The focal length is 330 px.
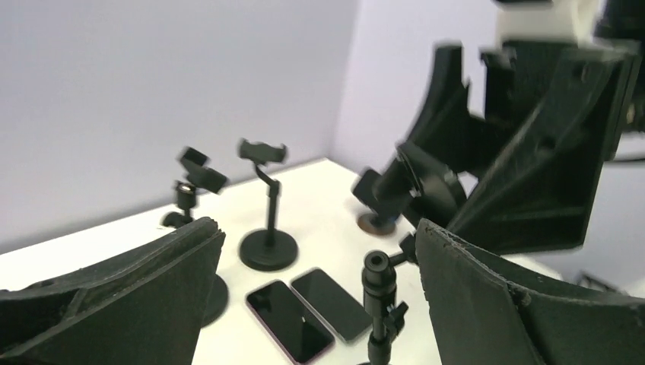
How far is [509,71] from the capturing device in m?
0.20

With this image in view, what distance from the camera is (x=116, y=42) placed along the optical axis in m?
0.53

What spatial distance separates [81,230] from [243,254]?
1.033 feet

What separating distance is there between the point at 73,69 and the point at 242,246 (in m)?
0.39

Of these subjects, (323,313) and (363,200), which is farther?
(363,200)

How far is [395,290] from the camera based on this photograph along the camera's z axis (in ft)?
0.76

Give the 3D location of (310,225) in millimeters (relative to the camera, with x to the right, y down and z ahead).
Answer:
(-36, 87, 730)

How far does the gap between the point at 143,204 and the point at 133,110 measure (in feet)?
0.66

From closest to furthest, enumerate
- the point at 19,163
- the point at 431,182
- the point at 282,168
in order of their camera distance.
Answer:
1. the point at 431,182
2. the point at 19,163
3. the point at 282,168

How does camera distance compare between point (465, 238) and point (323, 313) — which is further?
point (323, 313)

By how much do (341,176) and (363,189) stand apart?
23.6cm

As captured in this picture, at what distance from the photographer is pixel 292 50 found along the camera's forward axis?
804 mm

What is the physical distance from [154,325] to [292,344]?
407 millimetres

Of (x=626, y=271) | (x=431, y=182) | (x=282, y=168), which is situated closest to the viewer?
(x=431, y=182)

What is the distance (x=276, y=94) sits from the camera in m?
0.83

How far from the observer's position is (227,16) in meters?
0.65

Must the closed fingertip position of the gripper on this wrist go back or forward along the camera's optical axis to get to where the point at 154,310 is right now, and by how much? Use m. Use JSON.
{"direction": "back", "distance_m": 0.055}

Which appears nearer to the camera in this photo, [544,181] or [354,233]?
[544,181]

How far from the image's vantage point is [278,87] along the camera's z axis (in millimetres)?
820

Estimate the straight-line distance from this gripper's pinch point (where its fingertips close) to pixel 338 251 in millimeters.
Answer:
529

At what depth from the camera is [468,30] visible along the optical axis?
29.33 inches

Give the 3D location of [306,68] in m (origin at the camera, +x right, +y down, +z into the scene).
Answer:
(-0.055, -0.310, 0.862)

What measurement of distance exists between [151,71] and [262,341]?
19.64 inches

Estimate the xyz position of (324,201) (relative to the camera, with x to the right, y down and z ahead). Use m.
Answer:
(-0.007, 0.038, 0.834)

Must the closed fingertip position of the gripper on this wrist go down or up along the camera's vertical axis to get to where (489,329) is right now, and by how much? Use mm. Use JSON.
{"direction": "down", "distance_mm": 18}

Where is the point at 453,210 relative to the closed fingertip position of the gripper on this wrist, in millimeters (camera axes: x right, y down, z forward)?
(75, -3, 33)

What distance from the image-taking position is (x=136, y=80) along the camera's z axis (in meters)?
0.58
